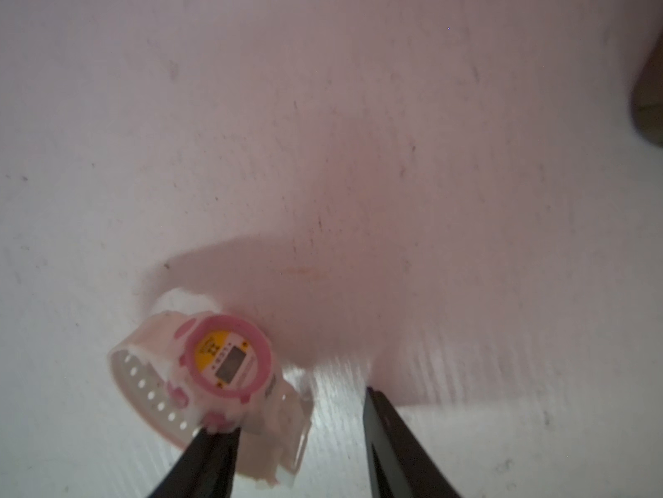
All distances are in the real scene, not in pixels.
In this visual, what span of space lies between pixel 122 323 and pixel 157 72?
8.3 centimetres

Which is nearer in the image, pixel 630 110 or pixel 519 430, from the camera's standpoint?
pixel 630 110

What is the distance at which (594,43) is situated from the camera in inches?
3.05

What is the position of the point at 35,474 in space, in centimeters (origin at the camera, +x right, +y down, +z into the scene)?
(-13.7, 9.8, 11.7)

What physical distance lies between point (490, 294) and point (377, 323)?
36mm

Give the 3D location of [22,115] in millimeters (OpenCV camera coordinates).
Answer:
(-105, -42, 85)

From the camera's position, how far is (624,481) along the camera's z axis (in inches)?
3.99

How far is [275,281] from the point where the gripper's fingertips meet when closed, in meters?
0.042

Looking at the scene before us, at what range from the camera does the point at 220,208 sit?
0.090 metres

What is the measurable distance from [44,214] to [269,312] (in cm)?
8.7

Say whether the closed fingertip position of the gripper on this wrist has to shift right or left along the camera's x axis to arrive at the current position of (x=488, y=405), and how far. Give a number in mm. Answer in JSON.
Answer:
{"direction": "right", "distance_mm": 61}

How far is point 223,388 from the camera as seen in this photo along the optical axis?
0.243ft

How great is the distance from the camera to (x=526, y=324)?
9.3 centimetres

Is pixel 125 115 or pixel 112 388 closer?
pixel 125 115

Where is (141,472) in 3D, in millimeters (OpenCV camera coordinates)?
(-82, 90, 114)

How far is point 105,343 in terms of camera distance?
0.101 metres

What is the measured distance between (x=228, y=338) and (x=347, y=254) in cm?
4.5

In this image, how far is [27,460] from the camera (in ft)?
0.380

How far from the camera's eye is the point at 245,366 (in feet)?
0.269

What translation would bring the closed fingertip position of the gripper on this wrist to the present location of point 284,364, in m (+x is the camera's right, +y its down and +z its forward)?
(-0.010, -0.010, 0.007)

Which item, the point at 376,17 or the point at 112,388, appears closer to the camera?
the point at 376,17

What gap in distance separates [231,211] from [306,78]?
1.75 inches

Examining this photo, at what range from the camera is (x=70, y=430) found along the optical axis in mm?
111

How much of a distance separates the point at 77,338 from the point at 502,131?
0.531 ft

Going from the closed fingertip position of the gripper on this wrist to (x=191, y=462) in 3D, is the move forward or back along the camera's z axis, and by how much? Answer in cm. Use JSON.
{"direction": "back", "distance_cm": 3.4}
